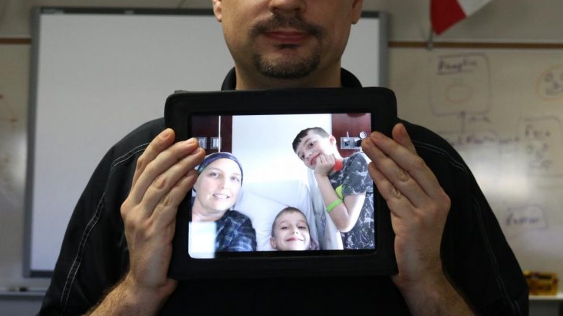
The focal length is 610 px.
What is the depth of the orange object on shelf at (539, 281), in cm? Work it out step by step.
Endpoints: (526, 282), (558, 282)
Actual size ≈ 15.6 cm
Size in the image = 558 - 526 = 32 px
Depth = focal length * actual size / size in the image = 610 * 15.6 / 32 = 297.4 cm
